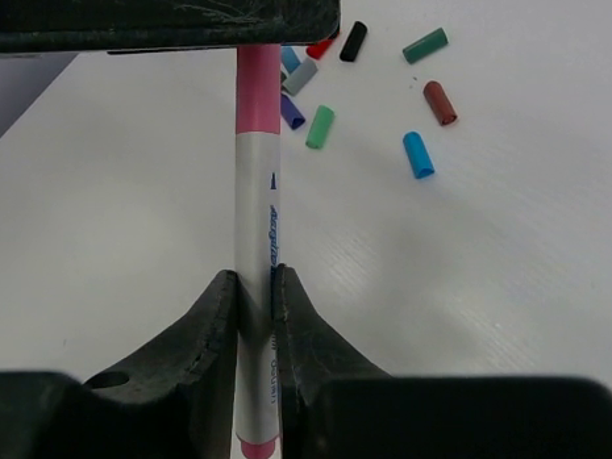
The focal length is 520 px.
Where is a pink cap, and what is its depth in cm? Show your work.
Location: (257, 69)
Endpoints: (237, 89), (279, 89)
Size in pixels = 279 − 237 = 42 px
True size ≈ 1.1 cm
Depth = focal length × true size / size in pixels = 520 × 1.1 / 42 = 13.6 cm
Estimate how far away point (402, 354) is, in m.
0.30
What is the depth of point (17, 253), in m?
0.46
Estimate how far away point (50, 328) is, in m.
0.41
